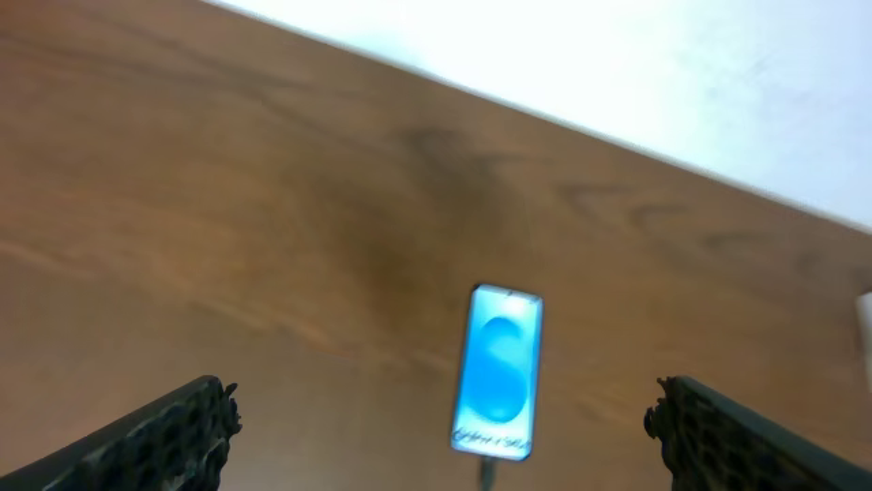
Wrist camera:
- the phone near (492,430) width estimate: 75 millimetres
- the phone near (492,430) range from camera: 410 millimetres
